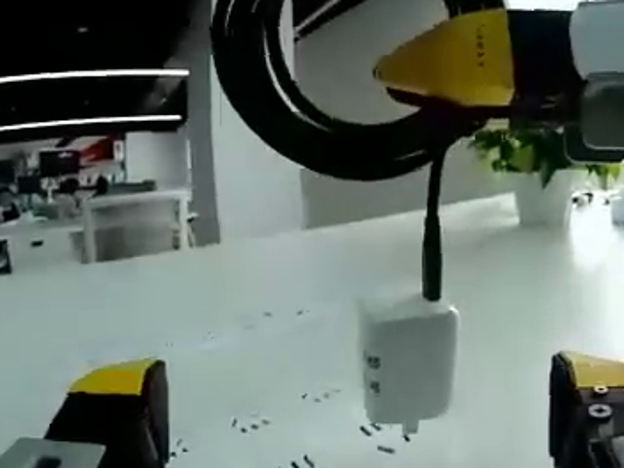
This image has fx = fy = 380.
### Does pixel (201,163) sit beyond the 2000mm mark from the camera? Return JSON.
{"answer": true}

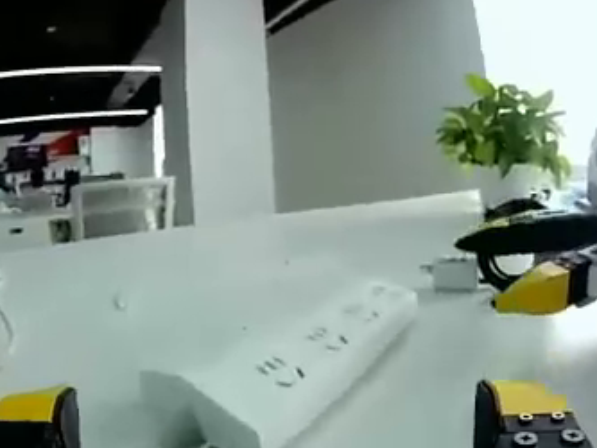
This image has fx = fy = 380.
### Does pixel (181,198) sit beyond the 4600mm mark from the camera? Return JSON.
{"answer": false}

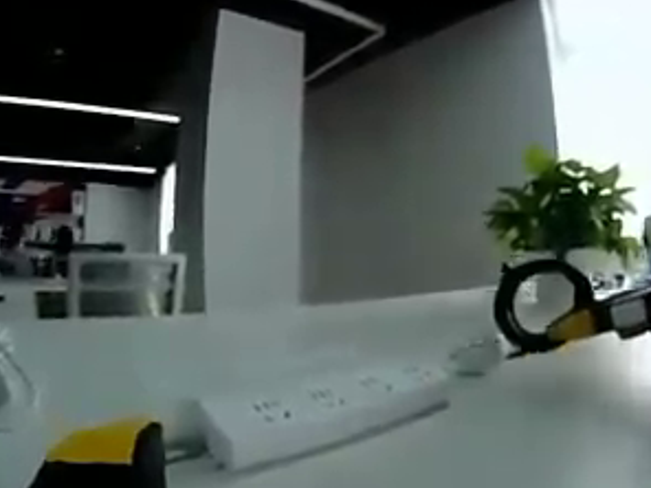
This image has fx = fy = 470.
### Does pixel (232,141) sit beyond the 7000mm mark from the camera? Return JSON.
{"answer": false}

